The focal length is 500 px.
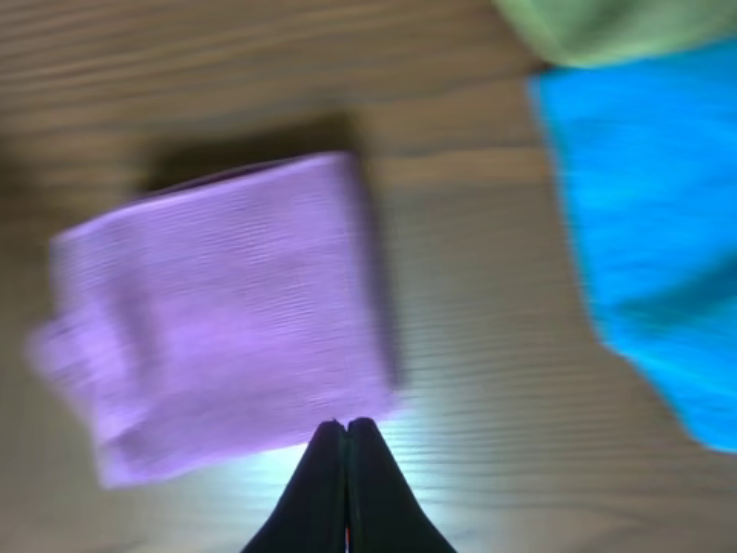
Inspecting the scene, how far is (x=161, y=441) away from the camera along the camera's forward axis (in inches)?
9.25

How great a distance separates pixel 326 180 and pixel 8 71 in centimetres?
17.0

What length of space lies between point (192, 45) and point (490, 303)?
0.182 meters

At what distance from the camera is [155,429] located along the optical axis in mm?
233

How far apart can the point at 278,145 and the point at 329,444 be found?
17.7cm

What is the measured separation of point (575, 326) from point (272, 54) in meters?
0.187

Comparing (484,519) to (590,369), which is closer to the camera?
(590,369)

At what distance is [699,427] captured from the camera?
0.235 m

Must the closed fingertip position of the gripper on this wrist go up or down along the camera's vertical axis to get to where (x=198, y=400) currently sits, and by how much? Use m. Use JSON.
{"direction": "down", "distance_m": 0.024}

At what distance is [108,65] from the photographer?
0.743 ft

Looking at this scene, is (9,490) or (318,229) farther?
(9,490)

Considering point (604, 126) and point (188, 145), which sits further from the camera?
point (188, 145)

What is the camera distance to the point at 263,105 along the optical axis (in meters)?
0.225

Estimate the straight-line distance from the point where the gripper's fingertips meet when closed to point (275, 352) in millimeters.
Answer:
136

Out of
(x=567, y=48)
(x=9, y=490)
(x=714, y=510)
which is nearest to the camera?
(x=567, y=48)

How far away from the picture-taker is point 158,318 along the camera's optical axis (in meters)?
0.220

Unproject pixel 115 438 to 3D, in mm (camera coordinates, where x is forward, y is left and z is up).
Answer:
(234, 123, -79)

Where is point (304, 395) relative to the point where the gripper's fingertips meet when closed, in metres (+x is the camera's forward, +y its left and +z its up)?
(0.138, 0.024, -0.021)

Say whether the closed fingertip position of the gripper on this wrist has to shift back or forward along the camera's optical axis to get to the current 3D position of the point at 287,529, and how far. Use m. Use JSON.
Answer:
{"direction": "back", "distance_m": 0.038}

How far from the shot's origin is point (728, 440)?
233mm

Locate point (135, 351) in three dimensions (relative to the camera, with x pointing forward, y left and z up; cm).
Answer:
(22.3, 10.7, -3.4)

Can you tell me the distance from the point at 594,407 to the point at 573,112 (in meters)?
0.140

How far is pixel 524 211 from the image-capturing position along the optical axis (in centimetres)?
22.7

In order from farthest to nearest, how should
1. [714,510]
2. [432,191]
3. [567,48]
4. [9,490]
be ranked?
[9,490] > [714,510] > [432,191] > [567,48]

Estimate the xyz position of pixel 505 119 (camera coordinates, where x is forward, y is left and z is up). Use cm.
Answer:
(21.8, -5.9, 6.8)

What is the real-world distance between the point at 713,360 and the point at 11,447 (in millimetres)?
375

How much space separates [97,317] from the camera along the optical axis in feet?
0.712
